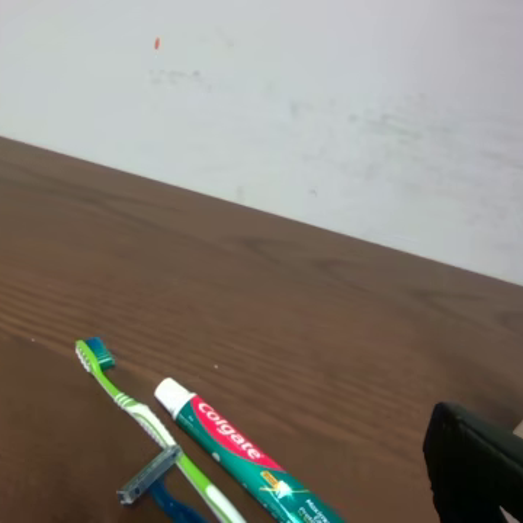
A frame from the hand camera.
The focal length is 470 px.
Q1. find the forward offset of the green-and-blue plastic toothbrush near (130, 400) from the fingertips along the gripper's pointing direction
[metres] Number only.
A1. 0.162

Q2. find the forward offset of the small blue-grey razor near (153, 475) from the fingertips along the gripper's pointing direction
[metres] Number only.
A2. 0.107

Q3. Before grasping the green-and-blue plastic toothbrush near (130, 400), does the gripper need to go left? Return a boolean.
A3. true

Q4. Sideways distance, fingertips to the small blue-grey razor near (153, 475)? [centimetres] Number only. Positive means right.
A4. -2.0

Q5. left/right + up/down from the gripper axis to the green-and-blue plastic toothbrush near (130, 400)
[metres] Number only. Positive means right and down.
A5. -0.039, 0.140

